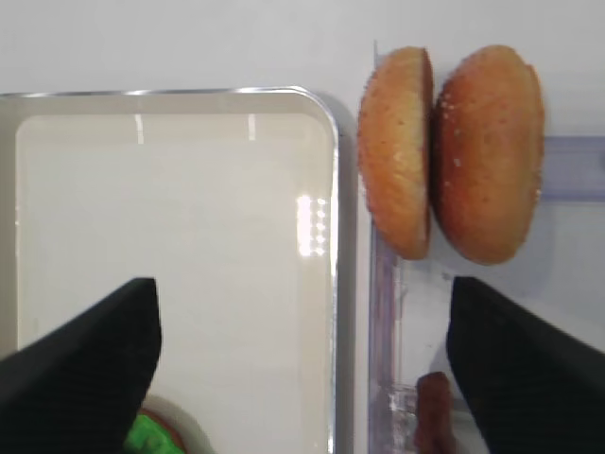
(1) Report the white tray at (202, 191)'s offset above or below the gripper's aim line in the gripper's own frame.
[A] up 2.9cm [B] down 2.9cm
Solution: B
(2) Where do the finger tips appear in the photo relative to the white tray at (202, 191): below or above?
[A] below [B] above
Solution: A
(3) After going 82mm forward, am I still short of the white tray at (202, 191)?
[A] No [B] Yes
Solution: B
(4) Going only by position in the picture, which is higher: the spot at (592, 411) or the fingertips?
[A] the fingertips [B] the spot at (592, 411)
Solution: A
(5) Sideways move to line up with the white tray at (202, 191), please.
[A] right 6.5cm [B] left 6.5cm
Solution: B
